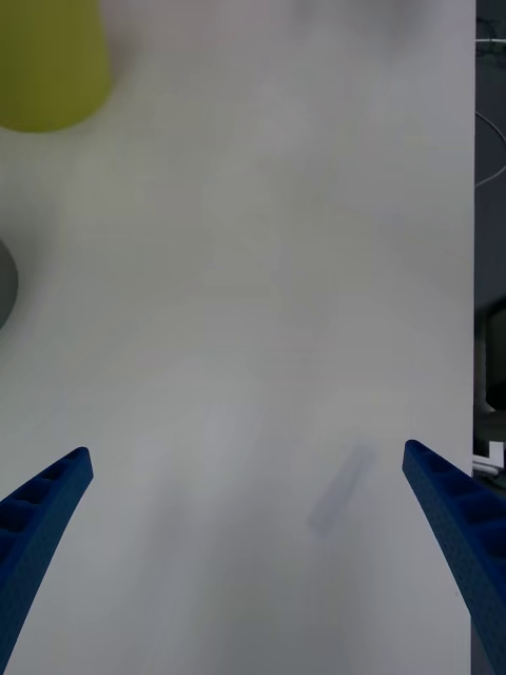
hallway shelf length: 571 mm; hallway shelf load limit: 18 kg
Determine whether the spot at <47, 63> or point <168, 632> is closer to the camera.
Point <168, 632>, it seems.
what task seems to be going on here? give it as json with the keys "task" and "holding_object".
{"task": "unclear, the gripper is over a mostly empty white surface", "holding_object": false}
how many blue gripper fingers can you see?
two fingers
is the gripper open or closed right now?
the gripper is open.
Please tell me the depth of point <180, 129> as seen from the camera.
It's 18.0 inches away.
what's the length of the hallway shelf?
the hallway shelf is 571 mm long.
